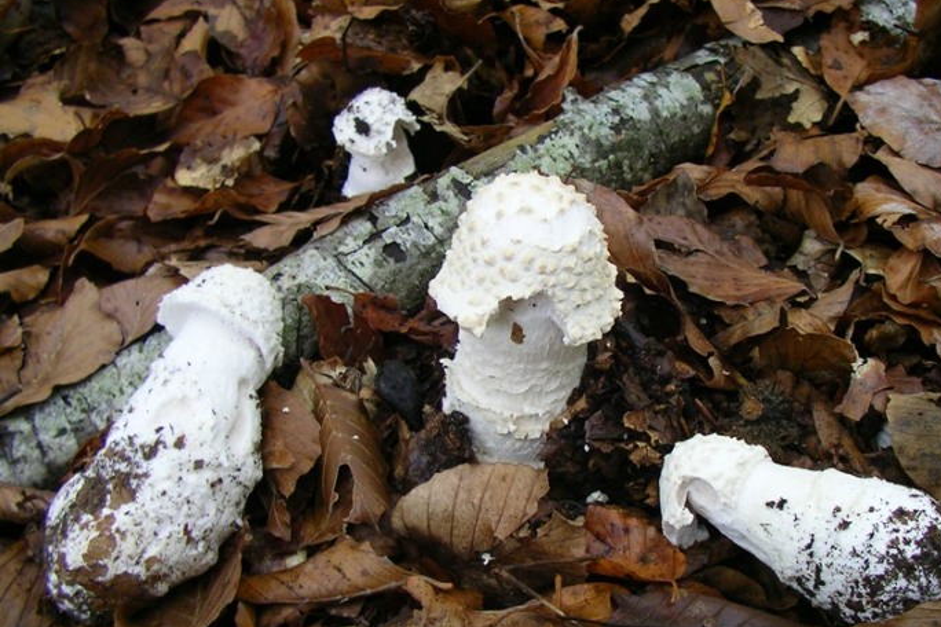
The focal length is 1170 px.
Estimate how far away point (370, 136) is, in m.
0.585
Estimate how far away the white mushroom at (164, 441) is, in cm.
40.5
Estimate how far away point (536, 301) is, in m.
0.405
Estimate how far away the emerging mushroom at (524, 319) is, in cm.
44.0
